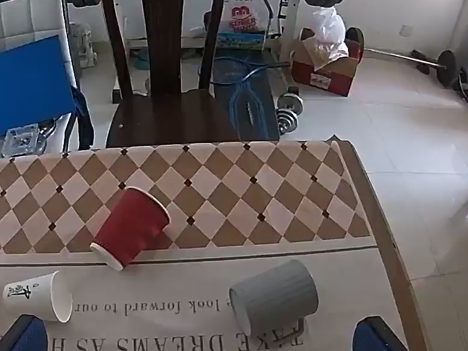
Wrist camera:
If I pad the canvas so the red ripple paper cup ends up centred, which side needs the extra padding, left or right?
left
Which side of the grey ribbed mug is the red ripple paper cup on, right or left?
left
